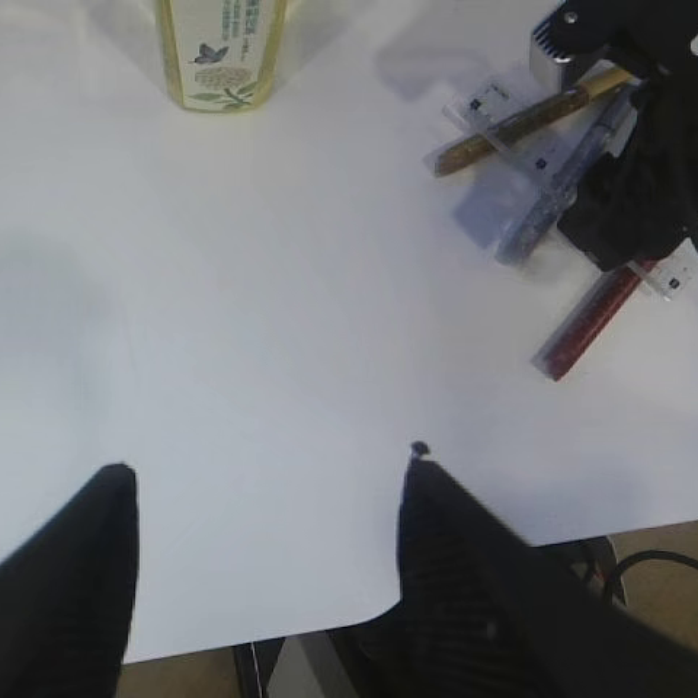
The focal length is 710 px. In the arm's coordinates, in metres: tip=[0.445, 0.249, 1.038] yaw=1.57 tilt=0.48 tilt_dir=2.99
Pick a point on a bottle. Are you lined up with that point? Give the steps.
Bottle: at (220, 42)
Going straight down, the gripper lands at: (224, 435)
Offset right in the image ≈ -0.006 m
Offset up in the image ≈ 0.181 m
Image right, in the arm's axes = (cos(yaw), sin(yaw)) = (cos(1.57), sin(1.57)) = (0.001, 1.000)
Image up, in the arm's axes = (-sin(yaw), cos(yaw)) = (-1.000, 0.001)
Move = offset right × image right + offset up × image up = -0.006 × (0.001, 1.000) + 0.181 × (-1.000, 0.001) = (-0.181, -0.006) m
Target = tip + move = (0.445, 0.249) + (-0.181, -0.006) = (0.264, 0.243) m
Distance to move = √((-0.181)² + (-0.006)²) = 0.181 m
Lined up (within 0.02 m)? 0.181 ≥ 0.02, so no
